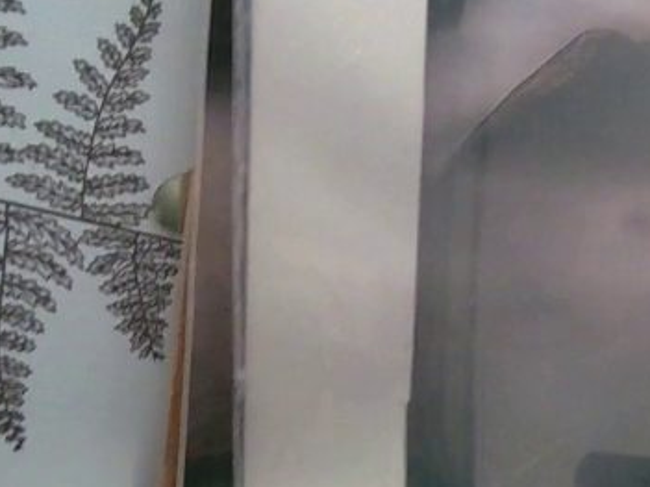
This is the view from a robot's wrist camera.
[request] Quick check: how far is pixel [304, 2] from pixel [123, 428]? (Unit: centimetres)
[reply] 6 cm
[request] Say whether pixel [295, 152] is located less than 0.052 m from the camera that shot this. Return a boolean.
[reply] false
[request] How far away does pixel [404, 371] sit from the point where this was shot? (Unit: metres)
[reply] 0.12 m
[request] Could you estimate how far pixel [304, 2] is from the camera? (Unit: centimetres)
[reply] 11 cm
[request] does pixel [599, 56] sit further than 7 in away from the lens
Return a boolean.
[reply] false
